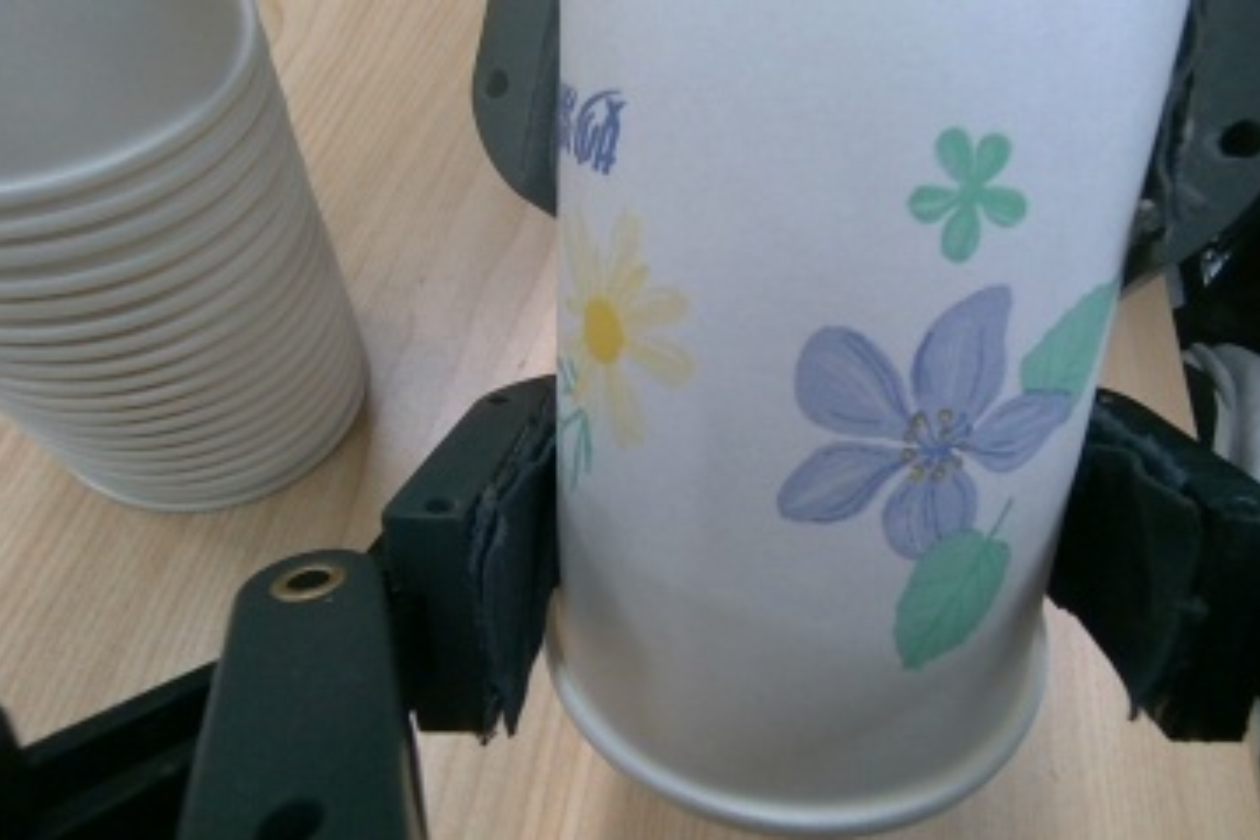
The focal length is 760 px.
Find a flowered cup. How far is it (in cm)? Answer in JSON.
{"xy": [820, 435], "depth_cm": 6.4}
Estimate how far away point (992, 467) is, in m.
0.07
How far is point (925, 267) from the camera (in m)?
0.06
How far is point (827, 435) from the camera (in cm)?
6.4
